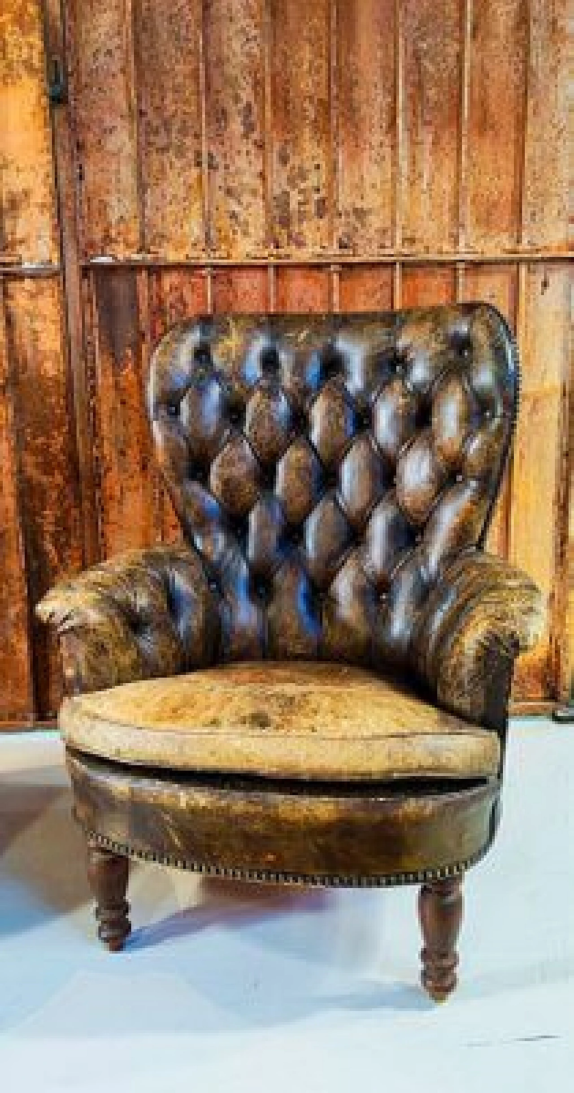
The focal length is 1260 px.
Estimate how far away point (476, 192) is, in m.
2.418
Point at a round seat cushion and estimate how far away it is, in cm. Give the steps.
Pixel: (280, 725)
Opposite edges: (60, 712), (497, 738)
Size in the image = √((497 − 60)² + (738 − 712)²) = 438 px
Physical size ≈ 56.3 cm
Distance = focal length × physical size ÷ size in the image = 1260 × 56.3 ÷ 438 = 162.0 cm
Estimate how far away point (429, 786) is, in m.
1.590
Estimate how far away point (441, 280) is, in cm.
247.0
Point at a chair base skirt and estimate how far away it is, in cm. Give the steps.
Pixel: (287, 824)
Opposite edges: (76, 811), (490, 837)
Size in the image = √((490 − 76)² + (837 − 811)²) = 415 px
Physical size ≈ 52.9 cm
Distance = focal length × physical size ÷ size in the image = 1260 × 52.9 ÷ 415 = 160.6 cm
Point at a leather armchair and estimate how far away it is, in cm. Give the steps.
Pixel: (323, 522)
Opposite edges: (120, 938), (372, 315)
Size in the image = √((372 − 120)² + (938 − 315)²) = 672 px
Physical size ≈ 106.2 cm
Distance = focal length × physical size ÷ size in the image = 1260 × 106.2 ÷ 672 = 199.1 cm
